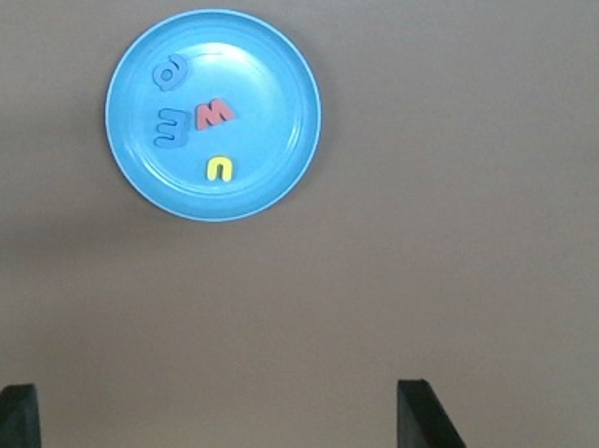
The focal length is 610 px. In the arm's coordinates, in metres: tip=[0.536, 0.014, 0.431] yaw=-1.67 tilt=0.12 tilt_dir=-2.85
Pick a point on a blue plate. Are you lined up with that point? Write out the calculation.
Blue plate: pixel (272, 104)
Going straight down, the gripper lands at: (222, 129)
Error right in the image ~ 0.048 m
Error up in the image ~ 0.023 m
Image right, in the arm's axes = (cos(yaw), sin(yaw)) = (cos(-1.67), sin(-1.67)) = (-0.099, -0.995)
Image up, in the arm's axes = (-sin(yaw), cos(yaw)) = (0.995, -0.099)
Move = error right * image right + error up * image up = 0.048 * (-0.099, -0.995) + 0.023 * (0.995, -0.099) = (0.018, -0.050) m
Goal = tip + move = (0.536, 0.014) + (0.018, -0.050) = (0.554, -0.036) m
Length of the move = sqrt(0.018**2 + (-0.050)**2) = 0.053 m
Lined up (within 0.02 m)? 0.053 >= 0.02, so no
